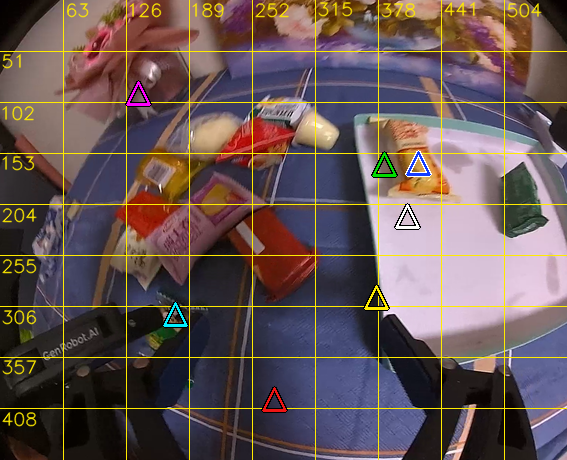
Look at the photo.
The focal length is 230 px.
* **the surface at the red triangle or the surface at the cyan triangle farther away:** surface at the cyan triangle
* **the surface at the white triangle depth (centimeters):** 17.7
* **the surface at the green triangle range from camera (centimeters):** 20.4
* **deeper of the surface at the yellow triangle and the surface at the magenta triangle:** surface at the magenta triangle
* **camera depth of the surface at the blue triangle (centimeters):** 15.8
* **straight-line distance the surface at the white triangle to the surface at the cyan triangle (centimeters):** 21.6
